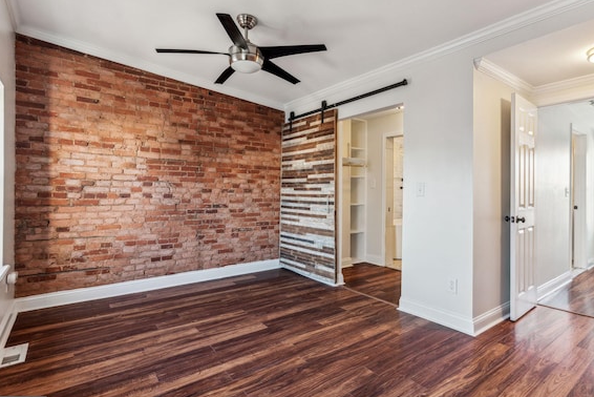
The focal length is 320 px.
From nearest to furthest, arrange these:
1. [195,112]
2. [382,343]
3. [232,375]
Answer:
[232,375]
[382,343]
[195,112]

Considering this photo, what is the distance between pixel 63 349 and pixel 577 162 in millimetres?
6797

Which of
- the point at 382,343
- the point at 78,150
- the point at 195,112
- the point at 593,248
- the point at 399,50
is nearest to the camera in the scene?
the point at 382,343

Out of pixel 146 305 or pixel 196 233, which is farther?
pixel 196 233

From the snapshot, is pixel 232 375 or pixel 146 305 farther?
pixel 146 305

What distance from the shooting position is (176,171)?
4.21m

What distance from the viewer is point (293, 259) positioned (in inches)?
193

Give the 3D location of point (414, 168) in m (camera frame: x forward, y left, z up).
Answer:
(3.16, -1.16, 0.30)

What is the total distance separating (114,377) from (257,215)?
2984 millimetres

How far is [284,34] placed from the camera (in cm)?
298

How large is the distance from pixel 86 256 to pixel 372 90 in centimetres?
370

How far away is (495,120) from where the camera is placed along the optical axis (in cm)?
293

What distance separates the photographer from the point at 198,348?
8.37 ft

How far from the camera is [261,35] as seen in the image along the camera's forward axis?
3.02 meters

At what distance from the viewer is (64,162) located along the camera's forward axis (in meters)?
3.55

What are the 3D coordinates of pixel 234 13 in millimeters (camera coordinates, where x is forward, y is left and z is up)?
(2705, 518, 1547)

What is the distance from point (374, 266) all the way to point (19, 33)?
5251 mm

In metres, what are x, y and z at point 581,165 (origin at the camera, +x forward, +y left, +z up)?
(4.83, -4.42, 0.51)

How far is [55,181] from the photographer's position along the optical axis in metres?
3.50

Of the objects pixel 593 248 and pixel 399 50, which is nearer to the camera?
pixel 399 50

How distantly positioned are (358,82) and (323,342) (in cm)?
287

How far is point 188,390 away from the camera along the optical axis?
202 cm

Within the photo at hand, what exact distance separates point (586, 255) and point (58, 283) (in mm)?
7127
